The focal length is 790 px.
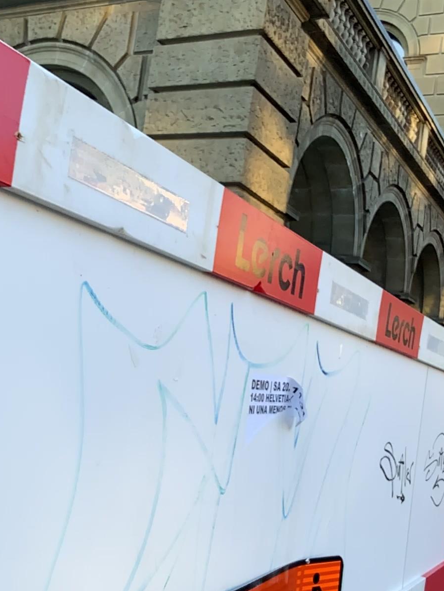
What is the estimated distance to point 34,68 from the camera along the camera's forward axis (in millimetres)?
942

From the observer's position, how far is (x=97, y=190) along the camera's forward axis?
1053mm

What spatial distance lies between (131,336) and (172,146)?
0.30 metres

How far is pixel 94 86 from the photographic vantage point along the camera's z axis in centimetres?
105

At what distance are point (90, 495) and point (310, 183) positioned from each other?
903 mm

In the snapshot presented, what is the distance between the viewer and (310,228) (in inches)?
68.2

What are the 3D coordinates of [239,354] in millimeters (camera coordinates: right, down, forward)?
(33, 112, 1506)

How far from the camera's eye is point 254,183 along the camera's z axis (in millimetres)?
1506

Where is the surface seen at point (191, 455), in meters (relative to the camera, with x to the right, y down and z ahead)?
(-0.05, 0.28, 1.36)

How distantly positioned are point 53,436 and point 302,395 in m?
0.86

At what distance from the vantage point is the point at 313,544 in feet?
6.25

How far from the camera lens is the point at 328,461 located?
1.98 meters

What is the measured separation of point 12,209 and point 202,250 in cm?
44

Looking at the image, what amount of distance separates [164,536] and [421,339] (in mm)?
1691

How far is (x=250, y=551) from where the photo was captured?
1596 mm

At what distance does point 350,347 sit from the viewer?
210cm

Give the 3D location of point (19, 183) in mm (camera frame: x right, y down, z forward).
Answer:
(-232, -128, 910)
